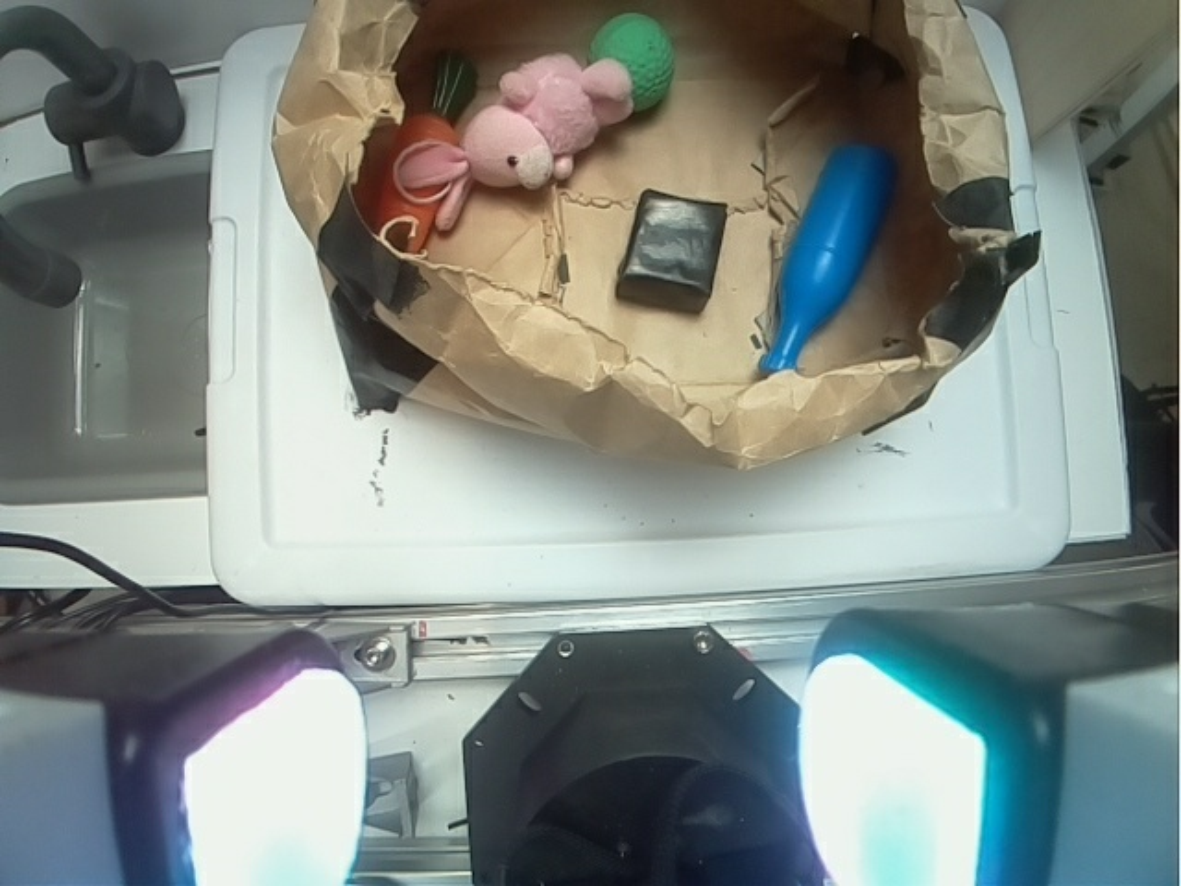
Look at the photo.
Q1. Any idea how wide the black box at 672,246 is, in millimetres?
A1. 40 millimetres

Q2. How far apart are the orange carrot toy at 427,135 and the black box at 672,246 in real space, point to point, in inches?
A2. 4.7 inches

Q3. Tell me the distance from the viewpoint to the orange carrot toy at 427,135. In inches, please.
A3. 10.5 inches

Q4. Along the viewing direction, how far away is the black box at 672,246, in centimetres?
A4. 26.8 centimetres

